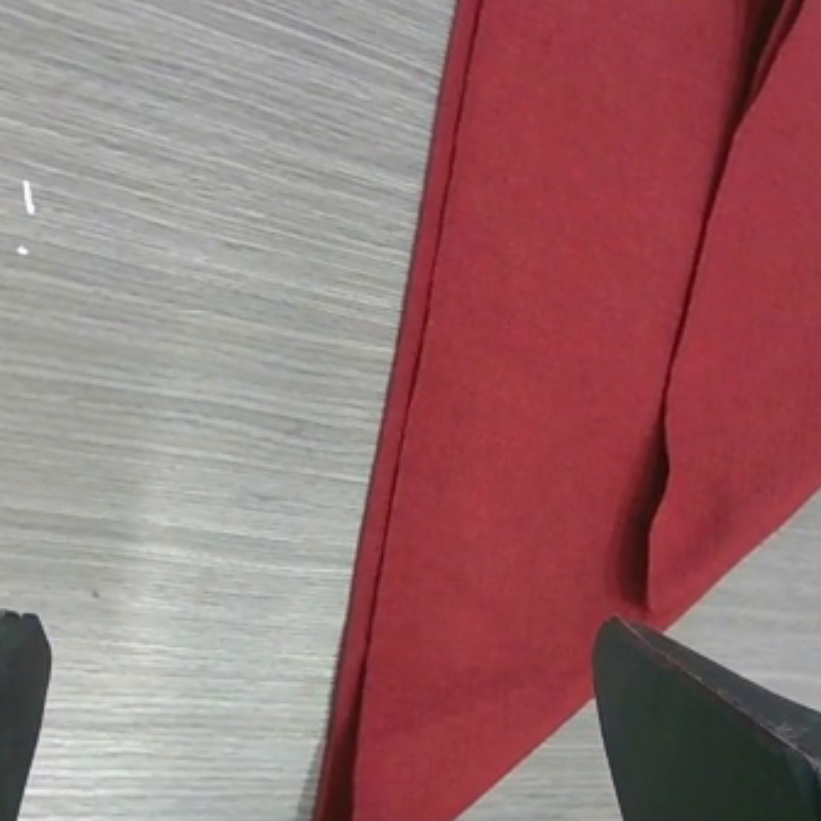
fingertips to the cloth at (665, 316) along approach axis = 0.262 m
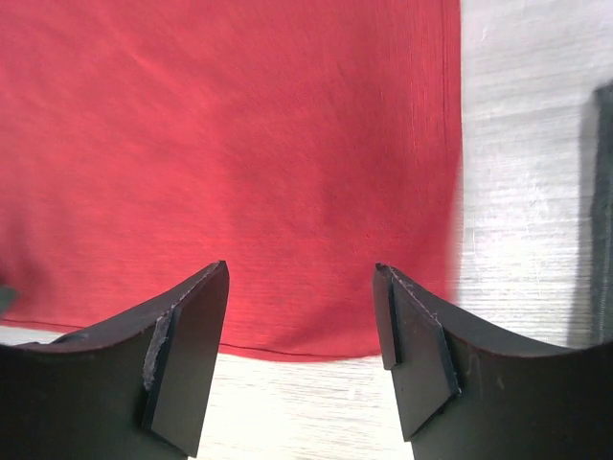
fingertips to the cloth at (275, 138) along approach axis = 0.132 m
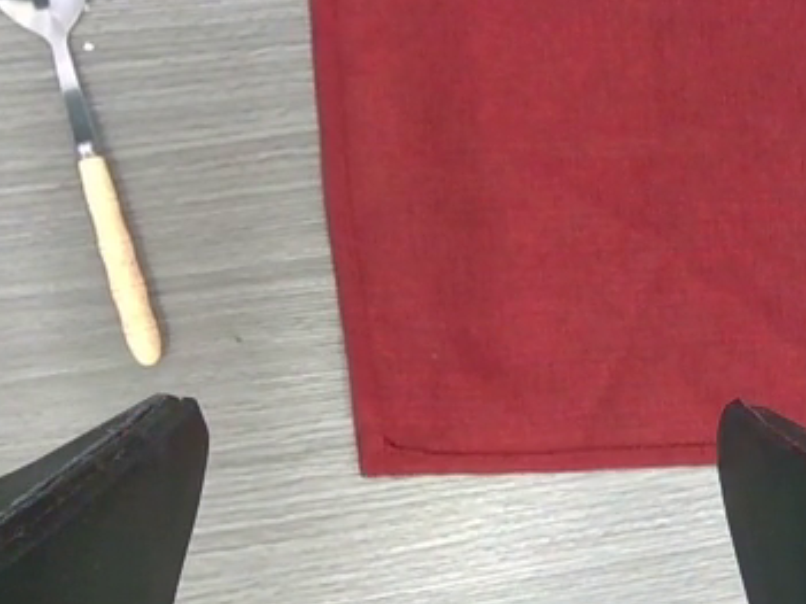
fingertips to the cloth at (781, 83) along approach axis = 0.205 m
